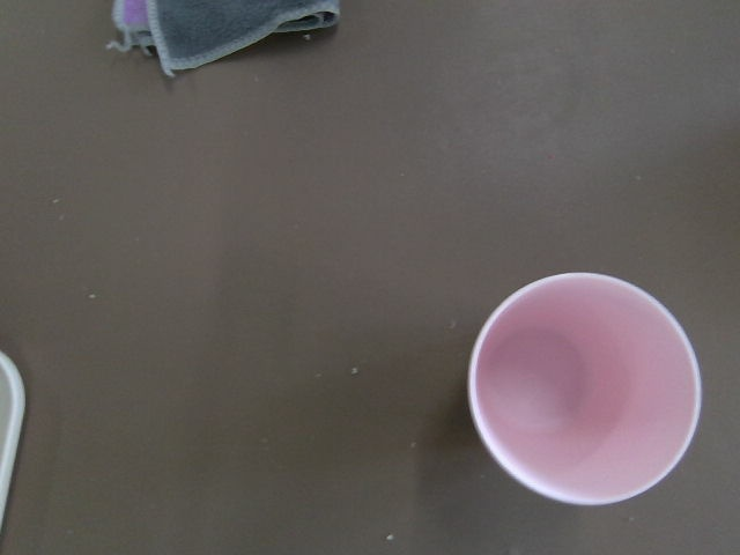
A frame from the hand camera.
Operator: I want to know how far point column 493, row 126 is from the camera.
Robot: ~28.4 cm
Operator: For this image, determine the depth of point column 561, row 90.
Robot: ~28.3 cm
Operator: the depth at point column 13, row 126?
Robot: ~31.5 cm
Operator: How far away from the viewer does point column 49, row 162 sit?
Robot: ~30.9 cm
Operator: How far does point column 639, row 267 lie from the point of view of this shot?
Robot: ~26.5 cm
Operator: Distance from camera to point column 327, row 244: does it exceed 19 cm? Return a boolean.
Robot: true
Operator: Could you work out the distance between point column 639, row 267 and point column 561, row 90?
Robot: ~10.1 cm
Operator: What is the distance between the camera and point column 128, row 179?
Robot: ~30.2 cm
